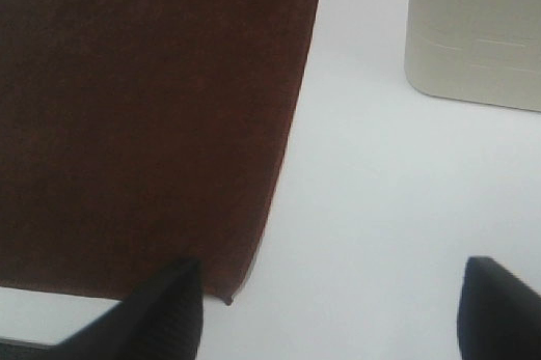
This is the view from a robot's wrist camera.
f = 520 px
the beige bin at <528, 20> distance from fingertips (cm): 30.2
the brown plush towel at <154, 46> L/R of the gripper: left
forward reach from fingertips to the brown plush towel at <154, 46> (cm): 38.5
